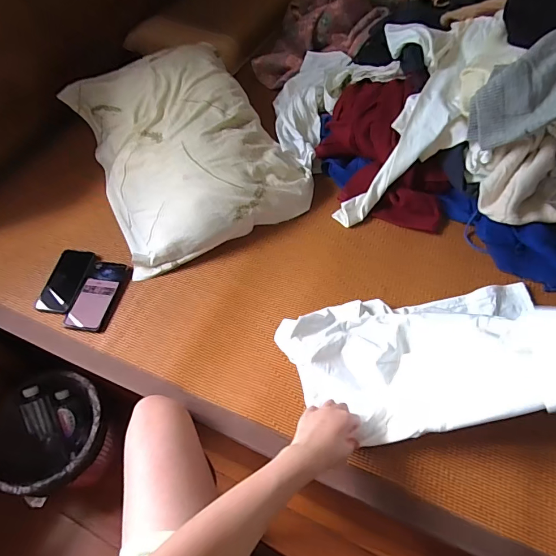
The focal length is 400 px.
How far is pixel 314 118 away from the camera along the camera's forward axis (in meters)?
1.05

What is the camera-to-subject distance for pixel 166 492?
50.4 centimetres

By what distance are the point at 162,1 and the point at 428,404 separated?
1446mm

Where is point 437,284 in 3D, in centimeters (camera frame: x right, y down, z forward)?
(31.3, 1.3, 78.4)

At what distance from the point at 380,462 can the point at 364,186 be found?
574 mm

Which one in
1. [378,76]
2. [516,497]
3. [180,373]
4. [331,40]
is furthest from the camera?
[331,40]

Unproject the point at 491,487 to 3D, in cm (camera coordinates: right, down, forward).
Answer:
(31.0, 30.4, 56.9)

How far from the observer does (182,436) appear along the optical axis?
1.863 feet

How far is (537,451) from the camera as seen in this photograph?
0.60 m

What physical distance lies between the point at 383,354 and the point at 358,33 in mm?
1006

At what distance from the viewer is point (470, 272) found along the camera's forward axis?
31.32 inches

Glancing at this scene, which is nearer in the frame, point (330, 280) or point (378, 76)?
point (330, 280)

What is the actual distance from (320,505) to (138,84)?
1.12 meters

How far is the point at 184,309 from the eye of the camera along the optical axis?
0.78 meters

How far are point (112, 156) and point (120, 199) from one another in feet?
0.52

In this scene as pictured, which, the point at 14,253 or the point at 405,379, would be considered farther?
the point at 14,253

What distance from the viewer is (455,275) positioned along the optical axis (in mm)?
794

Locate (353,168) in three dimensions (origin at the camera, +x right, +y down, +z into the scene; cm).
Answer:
(18.3, -26.4, 97.8)

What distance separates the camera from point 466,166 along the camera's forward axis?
2.712ft

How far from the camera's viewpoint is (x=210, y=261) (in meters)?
0.86

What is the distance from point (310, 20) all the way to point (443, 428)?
3.877 ft

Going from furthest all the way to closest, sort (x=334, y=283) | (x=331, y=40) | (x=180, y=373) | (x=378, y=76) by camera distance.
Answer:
(x=331, y=40), (x=378, y=76), (x=334, y=283), (x=180, y=373)
